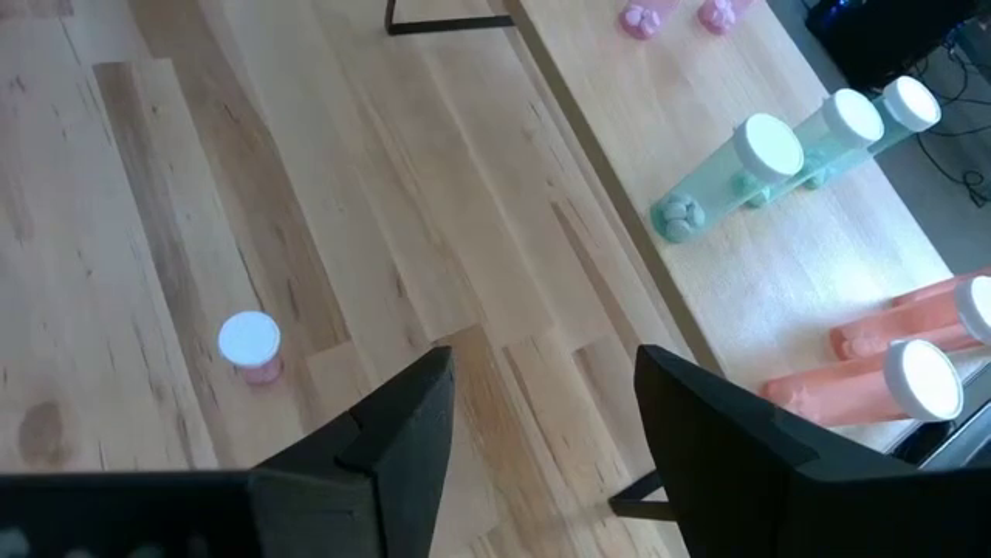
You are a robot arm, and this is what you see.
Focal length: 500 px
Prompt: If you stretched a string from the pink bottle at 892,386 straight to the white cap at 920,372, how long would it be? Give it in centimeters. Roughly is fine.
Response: About 1 centimeter, straight-line.

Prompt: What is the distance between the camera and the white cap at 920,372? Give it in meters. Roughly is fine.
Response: Looks like 0.16 meters.

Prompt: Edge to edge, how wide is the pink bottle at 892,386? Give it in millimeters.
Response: 24 millimeters

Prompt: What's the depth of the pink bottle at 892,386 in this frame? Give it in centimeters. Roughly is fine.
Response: 16 centimeters, roughly.

